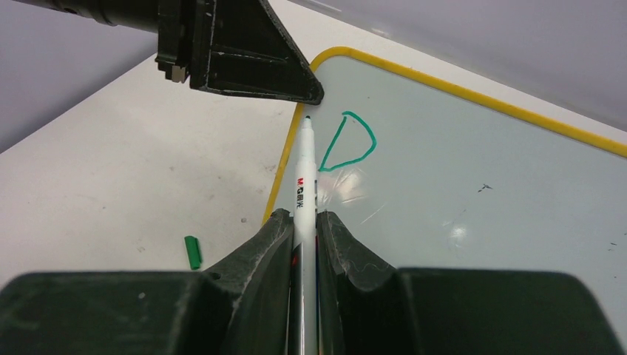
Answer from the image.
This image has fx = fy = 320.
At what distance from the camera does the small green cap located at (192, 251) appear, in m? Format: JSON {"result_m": 0.380}
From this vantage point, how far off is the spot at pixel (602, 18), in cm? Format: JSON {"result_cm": 45.5}
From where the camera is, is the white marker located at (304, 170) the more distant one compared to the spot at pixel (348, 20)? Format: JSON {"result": false}
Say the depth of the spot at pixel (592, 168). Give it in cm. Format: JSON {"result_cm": 17.6}
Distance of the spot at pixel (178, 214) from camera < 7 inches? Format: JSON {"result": false}
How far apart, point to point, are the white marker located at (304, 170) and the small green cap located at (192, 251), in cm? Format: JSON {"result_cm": 28.5}
